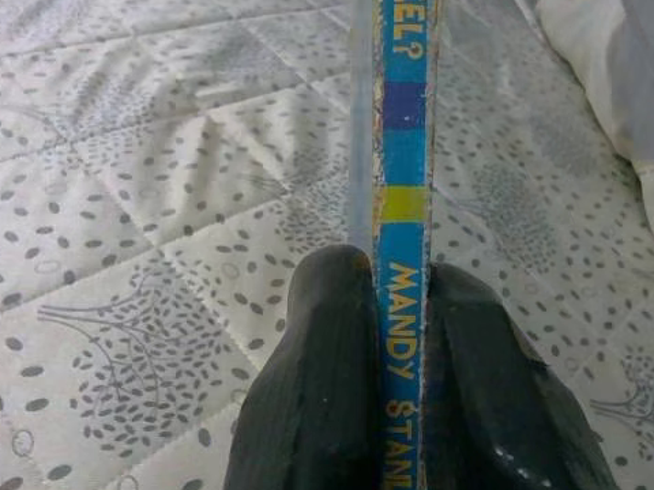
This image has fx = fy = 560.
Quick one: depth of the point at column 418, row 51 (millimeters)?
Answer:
Around 80 millimeters.
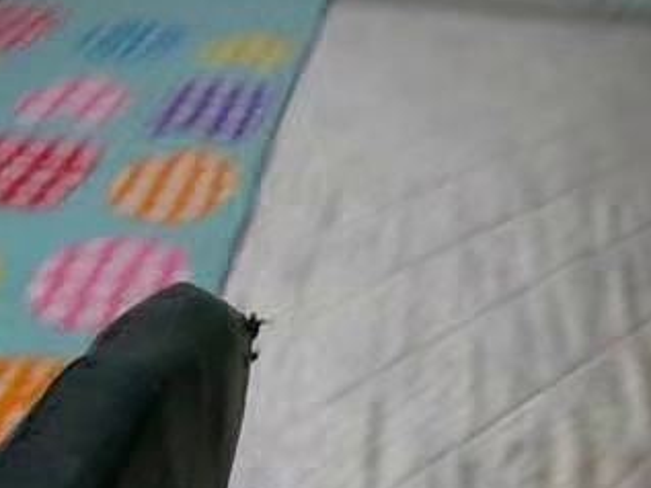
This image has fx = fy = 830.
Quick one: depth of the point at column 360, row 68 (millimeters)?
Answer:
Around 1124 millimeters.
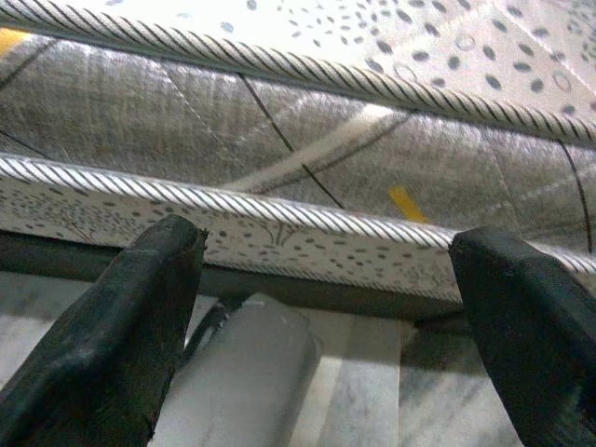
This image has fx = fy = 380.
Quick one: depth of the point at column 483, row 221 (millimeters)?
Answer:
Around 194 millimeters.
